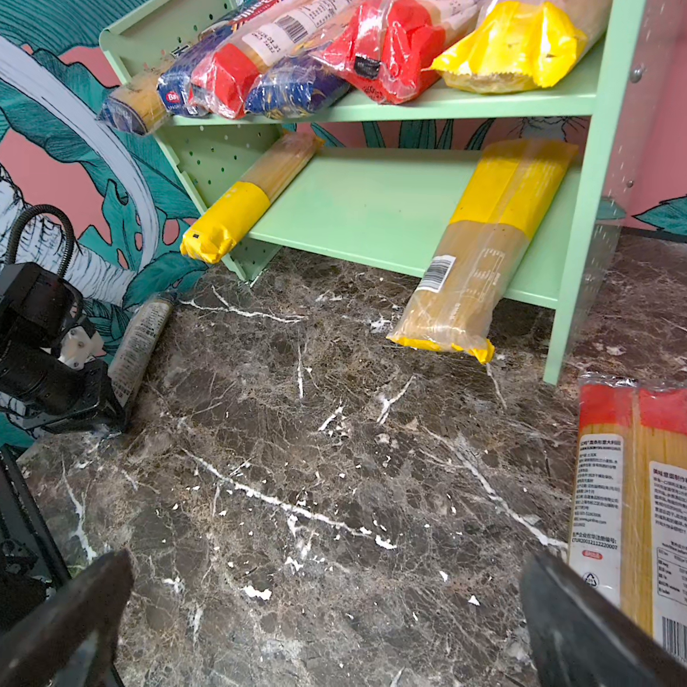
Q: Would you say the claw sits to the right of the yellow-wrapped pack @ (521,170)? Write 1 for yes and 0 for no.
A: 0
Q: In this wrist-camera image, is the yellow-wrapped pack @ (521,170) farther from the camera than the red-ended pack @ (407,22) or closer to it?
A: farther
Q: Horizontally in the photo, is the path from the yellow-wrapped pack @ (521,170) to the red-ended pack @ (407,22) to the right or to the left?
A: left
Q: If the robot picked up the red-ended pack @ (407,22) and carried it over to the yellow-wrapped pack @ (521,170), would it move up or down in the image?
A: down
